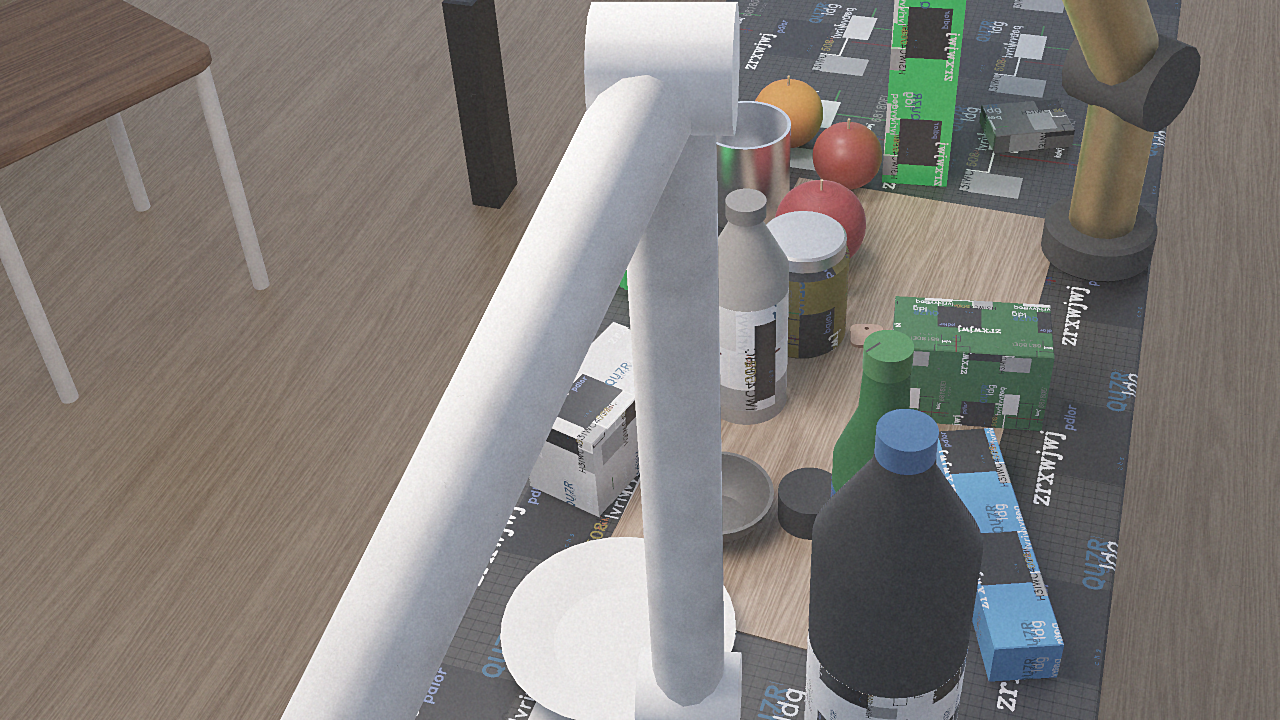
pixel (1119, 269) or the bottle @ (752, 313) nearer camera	bottle @ (752, 313)
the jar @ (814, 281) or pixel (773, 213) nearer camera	jar @ (814, 281)
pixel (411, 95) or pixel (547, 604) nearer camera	pixel (547, 604)
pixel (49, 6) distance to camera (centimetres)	237.9
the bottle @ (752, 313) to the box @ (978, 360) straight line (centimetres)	17.7
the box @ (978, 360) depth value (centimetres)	109.5
